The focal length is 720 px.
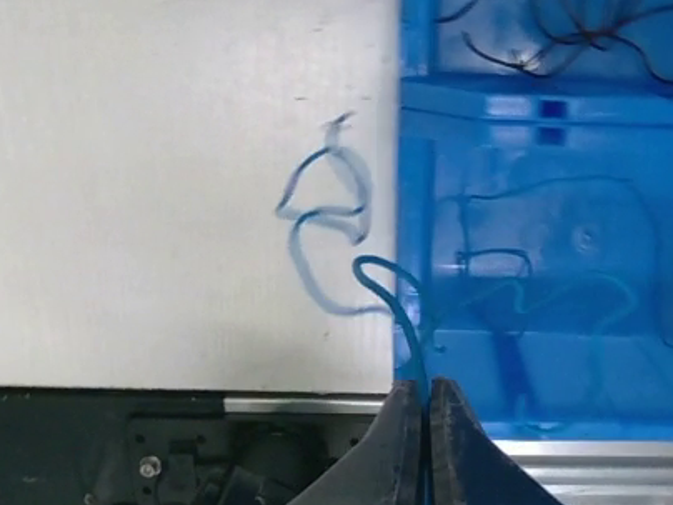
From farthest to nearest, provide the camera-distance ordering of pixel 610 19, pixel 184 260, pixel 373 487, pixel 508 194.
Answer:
pixel 184 260
pixel 508 194
pixel 610 19
pixel 373 487

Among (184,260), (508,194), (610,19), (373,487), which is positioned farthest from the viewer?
(184,260)

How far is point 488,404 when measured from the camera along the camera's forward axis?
0.351 m

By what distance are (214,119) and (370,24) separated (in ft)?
0.338

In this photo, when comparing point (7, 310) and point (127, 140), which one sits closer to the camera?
point (127, 140)

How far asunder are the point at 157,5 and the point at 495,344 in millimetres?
266

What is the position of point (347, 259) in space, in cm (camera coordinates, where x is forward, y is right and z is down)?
(43.9, 0.7, 0.4)

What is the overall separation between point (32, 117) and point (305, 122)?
0.504 feet

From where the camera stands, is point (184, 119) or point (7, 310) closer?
point (184, 119)

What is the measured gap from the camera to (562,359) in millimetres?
398

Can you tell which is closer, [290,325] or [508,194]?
[508,194]

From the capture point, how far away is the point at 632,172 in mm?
405

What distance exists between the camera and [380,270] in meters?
0.439

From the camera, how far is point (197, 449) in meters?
0.474

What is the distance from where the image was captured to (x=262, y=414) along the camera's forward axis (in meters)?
0.467

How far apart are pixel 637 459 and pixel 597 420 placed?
16.2 cm

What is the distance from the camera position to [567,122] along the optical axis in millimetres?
295

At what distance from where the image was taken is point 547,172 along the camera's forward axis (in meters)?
0.410

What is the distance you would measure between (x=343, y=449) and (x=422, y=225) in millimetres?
172

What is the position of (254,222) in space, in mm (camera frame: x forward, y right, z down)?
(439, -48, -18)

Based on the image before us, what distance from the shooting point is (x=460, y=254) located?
1.408 ft

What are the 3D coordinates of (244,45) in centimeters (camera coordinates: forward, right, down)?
(41.1, -4.9, -11.3)
